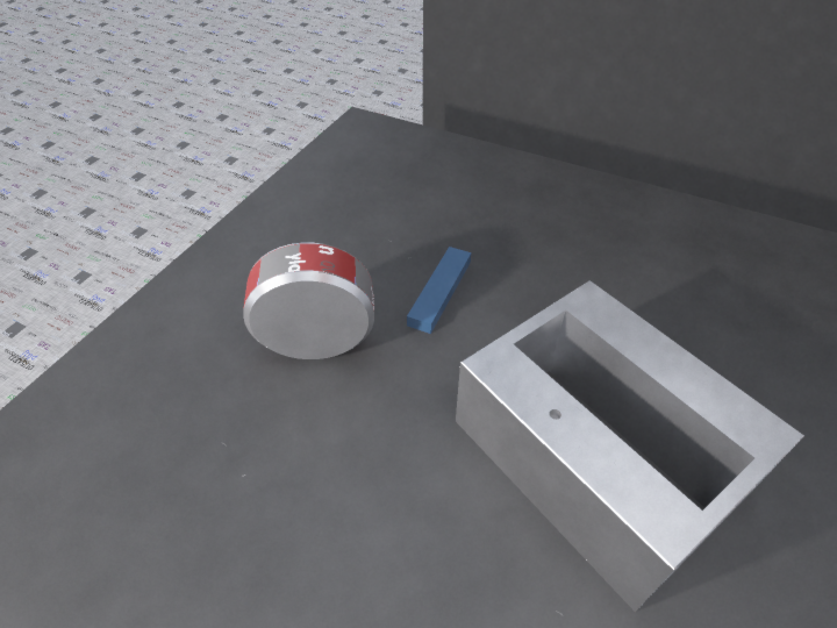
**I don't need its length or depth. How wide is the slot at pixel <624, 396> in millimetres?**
45 millimetres

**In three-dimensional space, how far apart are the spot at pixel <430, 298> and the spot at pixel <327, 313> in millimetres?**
94 millimetres

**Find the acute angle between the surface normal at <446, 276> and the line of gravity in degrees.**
0 deg

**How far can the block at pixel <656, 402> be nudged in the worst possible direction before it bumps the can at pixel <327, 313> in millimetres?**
77 millimetres

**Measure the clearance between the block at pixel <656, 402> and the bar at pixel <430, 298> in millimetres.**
68 millimetres

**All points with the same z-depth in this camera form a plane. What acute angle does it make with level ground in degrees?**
42 deg

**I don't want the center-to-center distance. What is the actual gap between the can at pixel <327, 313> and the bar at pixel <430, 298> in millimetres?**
30 millimetres

